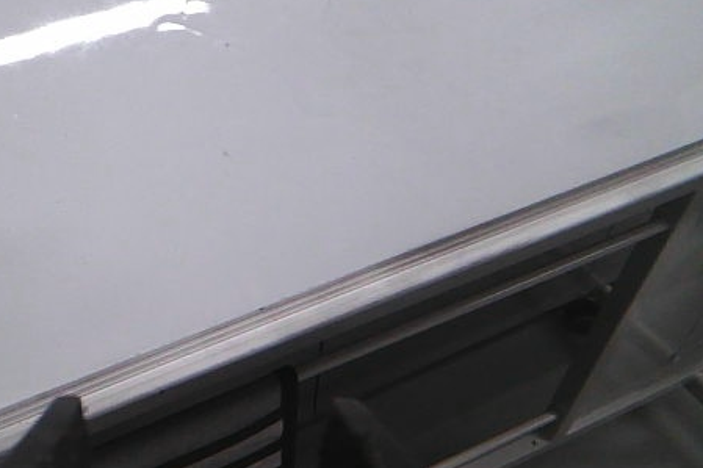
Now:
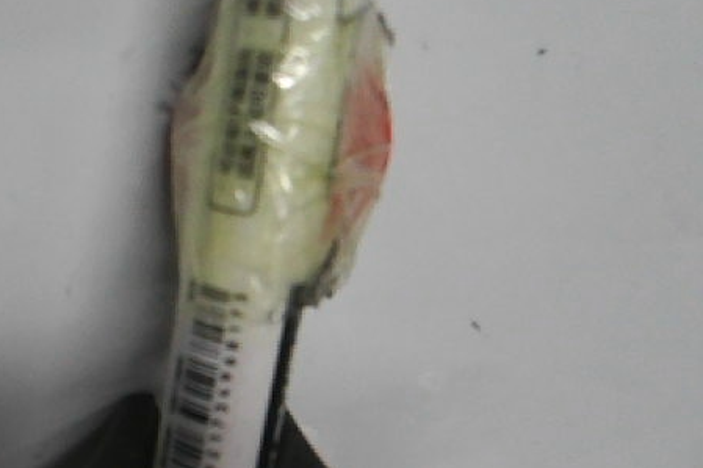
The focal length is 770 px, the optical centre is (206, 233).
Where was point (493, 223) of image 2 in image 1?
[217, 111]
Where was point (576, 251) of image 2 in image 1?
[255, 123]
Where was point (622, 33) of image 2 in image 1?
[248, 40]
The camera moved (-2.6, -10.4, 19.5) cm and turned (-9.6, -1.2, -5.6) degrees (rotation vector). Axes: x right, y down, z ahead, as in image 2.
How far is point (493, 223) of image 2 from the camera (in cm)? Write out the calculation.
Same point in image 1: (217, 111)
Lens distortion: small
Without the rotation = (217, 111) rotated by (9.6, 1.2, 5.6) degrees = (253, -24)
Shift in y = -24 - 223 = -247 px
Pixels from centre = -24 - 233 = -257 px
Depth = (focal length * move down - pixels from centre * move ahead) / shift = (770 * (-10.4) - (-257) * 19.5) / (-247) = (-8008 - (-5011.5)) / (-247) = -2996.5 / (-247) = 12.1 cm
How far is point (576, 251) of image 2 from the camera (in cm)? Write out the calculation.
Same point in image 1: (255, 123)
Lens distortion: small
Without the rotation = (255, 123) rotated by (9.6, 1.2, 5.6) degrees = (291, -7)
Shift in x = 291 - 576 = -285 px
Pixels from centre = 291 - 206 = 85 px
Depth = (focal length * move right - pixels from centre * move ahead) / shift = (770 * (-2.6) - 85 * 19.5) / (-285) = (-2002 - 1657.5) / (-285) = -3659.5 / (-285) = 12.8 cm
